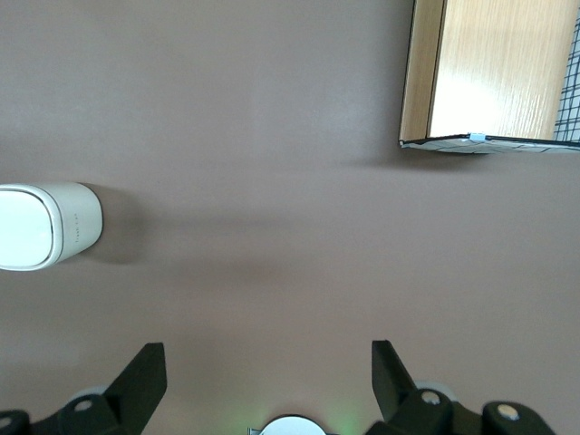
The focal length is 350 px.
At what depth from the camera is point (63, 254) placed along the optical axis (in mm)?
542

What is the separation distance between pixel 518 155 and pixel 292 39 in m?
0.428

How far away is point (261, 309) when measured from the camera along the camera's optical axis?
65.9 centimetres

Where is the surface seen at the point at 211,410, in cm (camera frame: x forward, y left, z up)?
(70.5, 16.8, -39.3)

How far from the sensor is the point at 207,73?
58.5 centimetres

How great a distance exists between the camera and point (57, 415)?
94mm

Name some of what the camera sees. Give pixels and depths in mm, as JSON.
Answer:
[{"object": "trash can", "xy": [45, 227], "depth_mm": 507}]

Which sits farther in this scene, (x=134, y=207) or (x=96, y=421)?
(x=134, y=207)

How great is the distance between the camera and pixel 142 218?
0.637 metres

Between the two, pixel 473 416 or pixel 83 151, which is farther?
pixel 83 151

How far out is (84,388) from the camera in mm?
706

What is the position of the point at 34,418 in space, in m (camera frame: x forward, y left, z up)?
(0.728, 0.544, -0.421)

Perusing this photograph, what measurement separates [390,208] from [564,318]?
1.266 ft

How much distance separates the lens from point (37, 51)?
59.0cm

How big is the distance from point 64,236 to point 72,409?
0.525m

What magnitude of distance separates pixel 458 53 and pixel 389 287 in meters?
0.396

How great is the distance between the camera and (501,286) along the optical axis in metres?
0.630
